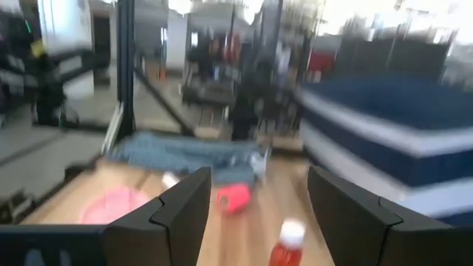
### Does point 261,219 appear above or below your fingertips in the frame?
below

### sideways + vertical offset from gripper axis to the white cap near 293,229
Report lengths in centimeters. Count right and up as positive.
[+5.8, -15.9]

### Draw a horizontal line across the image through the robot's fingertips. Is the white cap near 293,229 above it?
no

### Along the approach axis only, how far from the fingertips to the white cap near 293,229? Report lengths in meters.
0.142

